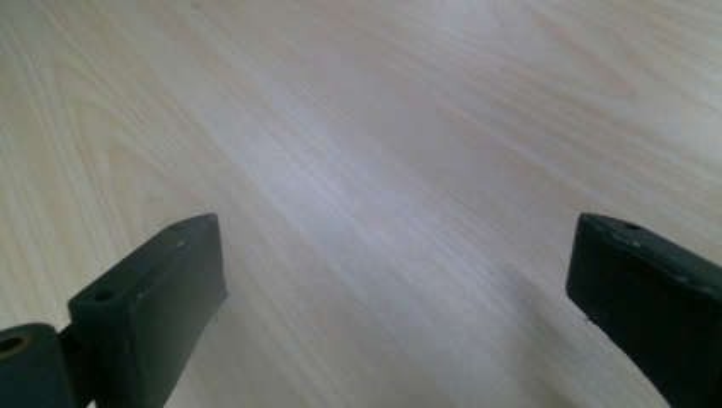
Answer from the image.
Q: Give the depth of pixel <458, 184> relative to the camera. Tell me briefly.
A: I'd estimate 13.7 cm.
Q: I'd like the distance from the camera to pixel <646, 218>. Tell me briefly.
A: Roughly 12.4 cm.
Q: Not the pixel distance, the real one: how far is pixel <646, 218> from pixel <288, 298>? Tell me briefly.
A: I get 12.4 cm.
Q: Please compare pixel <283, 347> and pixel <215, 238> and say which is nearer to the camera. Tell me briefly.
A: The closer one is pixel <215, 238>.
Q: How far away from the viewer does pixel <111, 104> sit? Tell me briefly.
A: Pixel <111, 104> sits about 17.6 cm away.
Q: What's the depth to pixel <533, 368>? Tell me briefly.
A: About 10.8 cm.
Q: Say the depth of pixel <288, 298>. Tell me briefly.
A: The camera is 12.6 cm from pixel <288, 298>.
